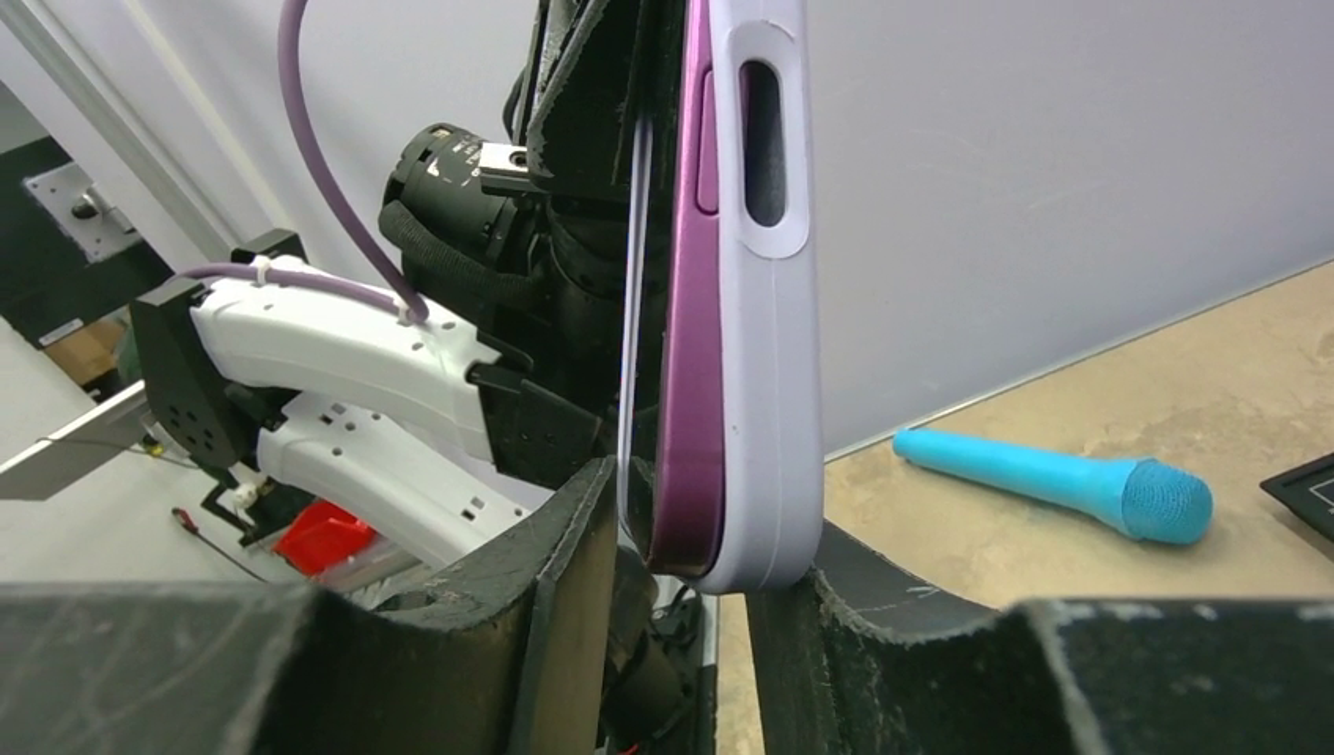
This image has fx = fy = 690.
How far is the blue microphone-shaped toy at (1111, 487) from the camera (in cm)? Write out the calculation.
Actual size: about 19.2 cm
Endpoints: (940, 431), (1211, 521)
Size in the image = sqrt((1211 - 940)^2 + (521 - 431)^2) = 286 px
Distance = focal length * actual size / size in the image = 690 * 19.2 / 286 = 46.3 cm
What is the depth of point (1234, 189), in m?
0.565
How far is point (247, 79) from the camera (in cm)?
66.4
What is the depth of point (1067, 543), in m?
0.442
